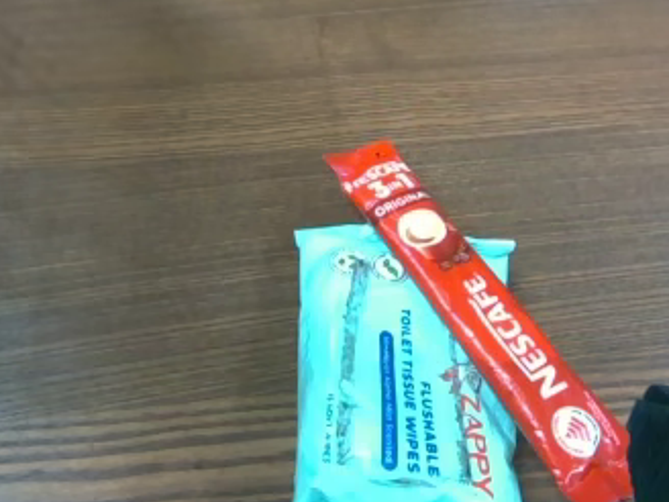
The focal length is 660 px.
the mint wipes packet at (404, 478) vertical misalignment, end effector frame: down by 8.4 cm
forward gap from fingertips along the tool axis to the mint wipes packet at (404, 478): 6.3 cm
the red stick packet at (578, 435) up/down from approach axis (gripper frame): down by 8.1 cm
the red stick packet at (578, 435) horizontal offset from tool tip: right by 8.7 cm
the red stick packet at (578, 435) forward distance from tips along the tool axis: 7.5 cm
